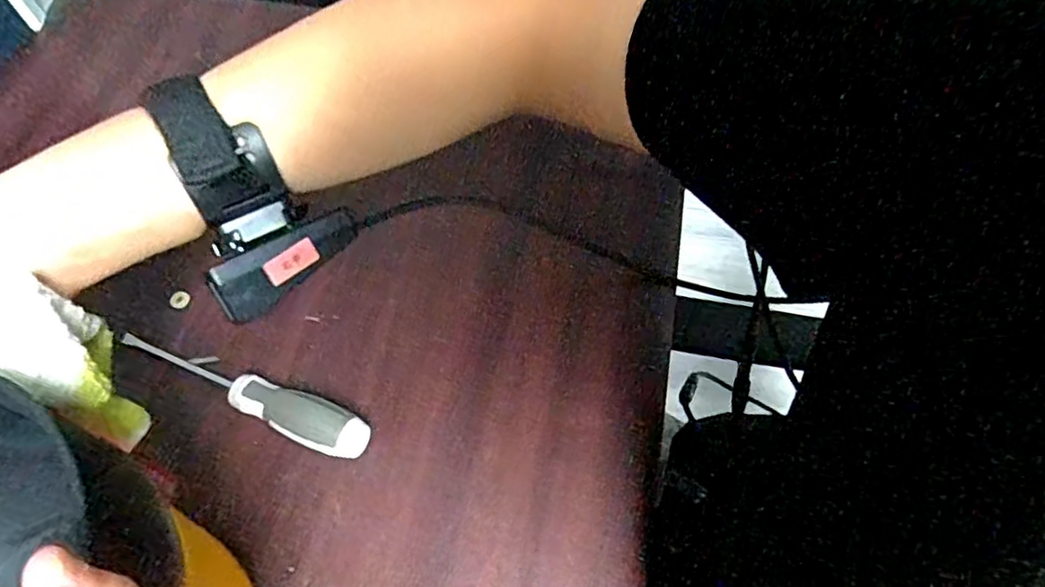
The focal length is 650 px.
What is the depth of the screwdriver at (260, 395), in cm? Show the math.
Opposite edges: (119, 340), (368, 446)
Actual size across the line of sight: about 16.7 cm
Size in pixels = sqrt((368 - 119)^2 + (446 - 340)^2) = 271 px
Depth = focal length * actual size / size in pixels = 650 * 16.7 / 271 = 40.1 cm
